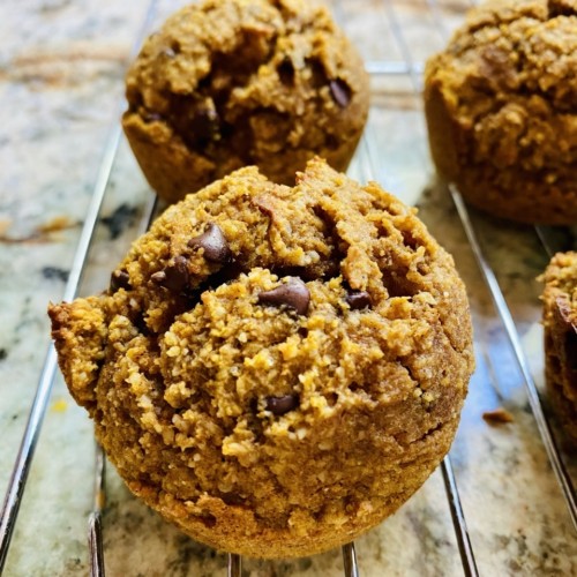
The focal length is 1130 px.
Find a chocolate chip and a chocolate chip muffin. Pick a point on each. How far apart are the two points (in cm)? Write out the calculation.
Chocolate chip: at (287, 296), depth ≈ 19.6 cm
Chocolate chip muffin: at (275, 360), depth ≈ 19.3 cm
Difference in the image plane ≈ 1.1 cm
Depth difference = 19.6 - 19.3 = 0.3 cm
Straight-line distance = √(difference in the image plane² + depth difference²) = √(1.1² + 0.3²) = 1.1 cm
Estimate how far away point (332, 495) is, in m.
0.20
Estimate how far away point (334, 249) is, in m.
0.21
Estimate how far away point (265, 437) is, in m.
0.19
